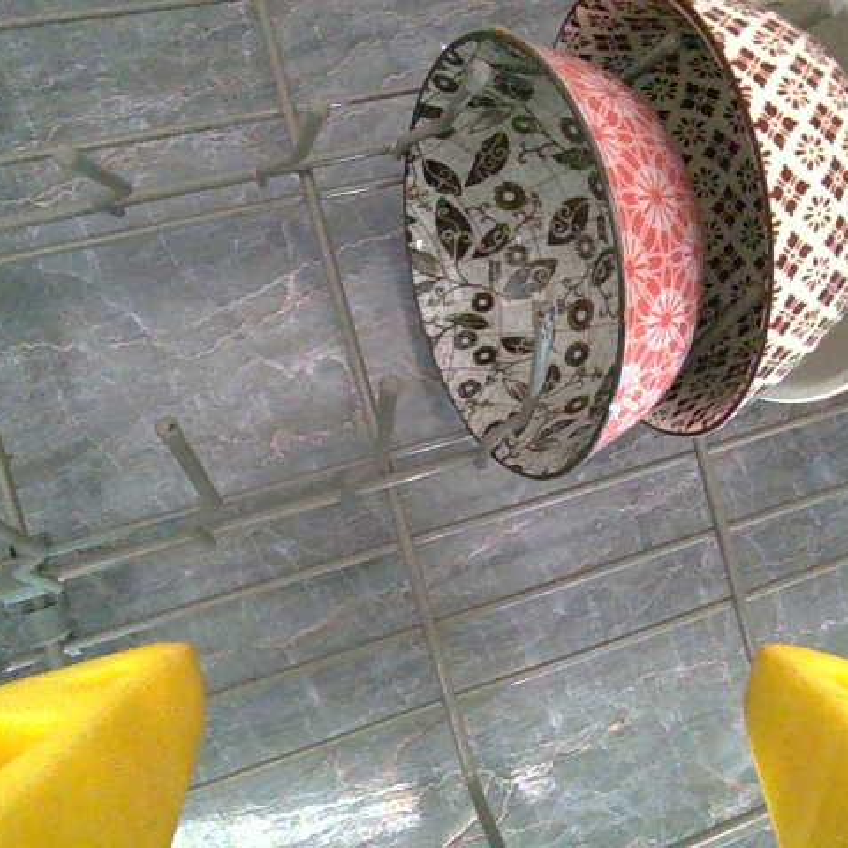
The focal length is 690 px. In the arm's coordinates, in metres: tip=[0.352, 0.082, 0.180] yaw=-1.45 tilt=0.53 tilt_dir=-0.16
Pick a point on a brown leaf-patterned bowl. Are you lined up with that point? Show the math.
Brown leaf-patterned bowl: pixel (552, 195)
Going straight down, the gripper lands at: (411, 549)
Gap right in the image: about 0.044 m
Gap up in the image: about 0.115 m
Image right, in the arm's axes = (cos(yaw), sin(yaw)) = (cos(-1.45), sin(-1.45)) = (0.121, -0.993)
Image up, in the arm's axes = (-sin(yaw), cos(yaw)) = (0.993, 0.121)
Move = gap right * image right + gap up * image up = 0.044 * (0.121, -0.993) + 0.115 * (0.993, 0.121) = (0.120, -0.030) m
New position = tip + move = (0.352, 0.082) + (0.120, -0.030) = (0.472, 0.052) m
Distance to move = sqrt(0.120^2 + (-0.030)^2) = 0.124 m
Lined up (within 0.02 m)? 0.124 >= 0.02, so no
